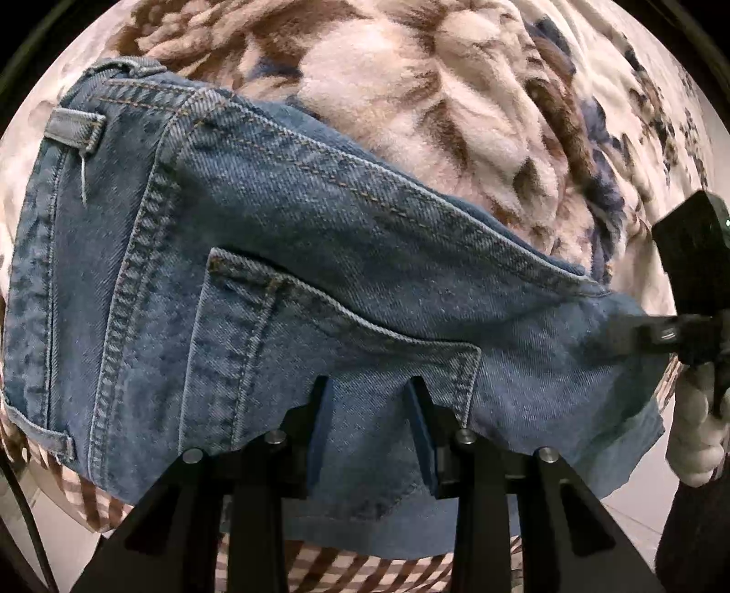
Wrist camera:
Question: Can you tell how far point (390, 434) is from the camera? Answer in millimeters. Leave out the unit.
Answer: 120

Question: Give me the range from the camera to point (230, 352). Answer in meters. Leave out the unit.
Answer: 0.104

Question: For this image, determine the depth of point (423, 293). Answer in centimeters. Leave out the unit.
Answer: 10.4

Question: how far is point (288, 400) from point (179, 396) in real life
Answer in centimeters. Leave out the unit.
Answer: 5.4

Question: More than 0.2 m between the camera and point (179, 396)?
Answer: no

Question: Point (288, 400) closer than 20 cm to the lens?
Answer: yes

